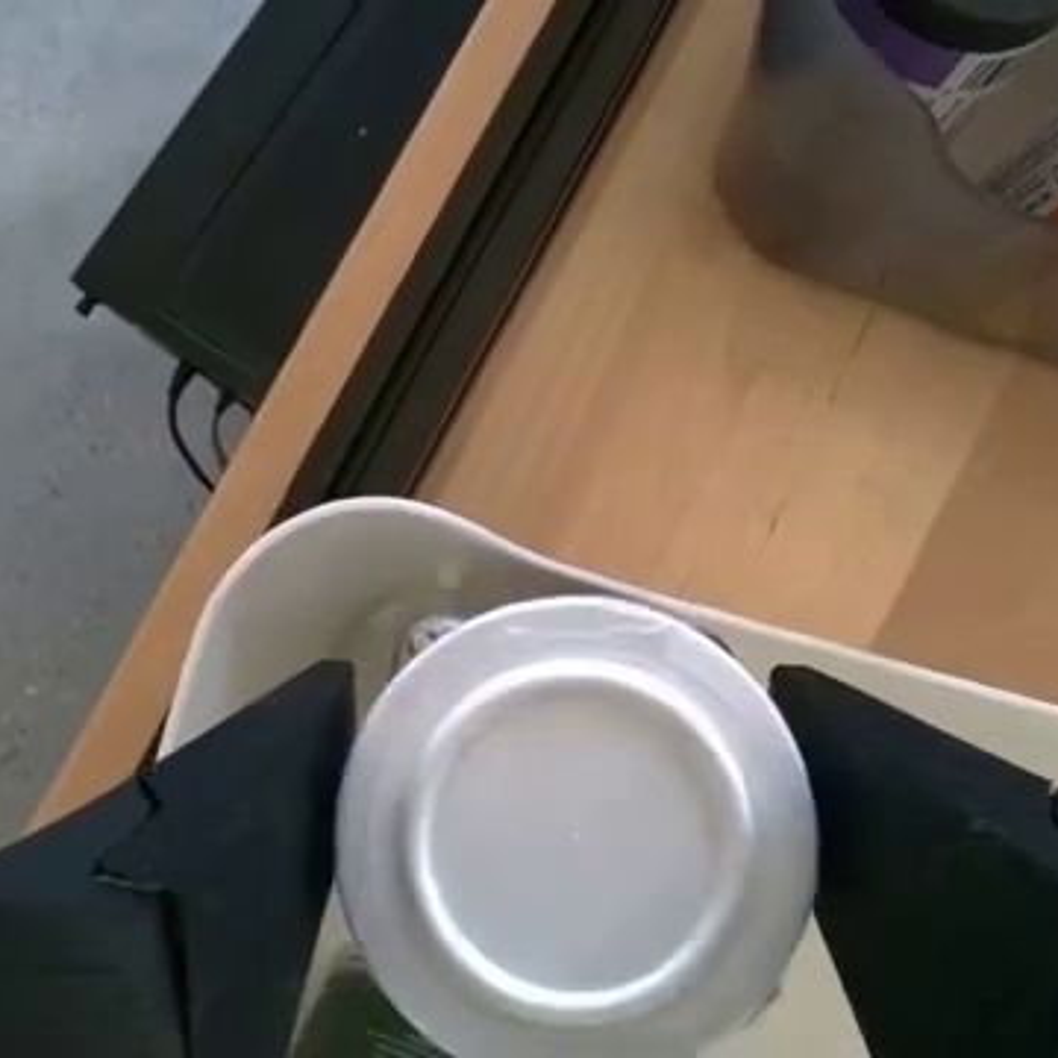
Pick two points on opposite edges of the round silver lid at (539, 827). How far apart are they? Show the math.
Real size ~ 4.2 cm
Endpoints: (339, 827), (812, 827)
Size in the image = 812 - 339 = 473 px
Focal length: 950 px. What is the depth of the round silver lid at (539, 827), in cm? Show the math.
Depth = focal length * real size / size in the image = 950 * 4.2 / 473 = 8.4 cm
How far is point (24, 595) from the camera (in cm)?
104.8
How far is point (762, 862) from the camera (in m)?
0.083
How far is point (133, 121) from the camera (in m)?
1.091
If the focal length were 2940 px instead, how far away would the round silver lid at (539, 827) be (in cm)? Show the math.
Depth = focal length * real size / size in the image = 2940 * 4.2 / 473 = 26.1 cm
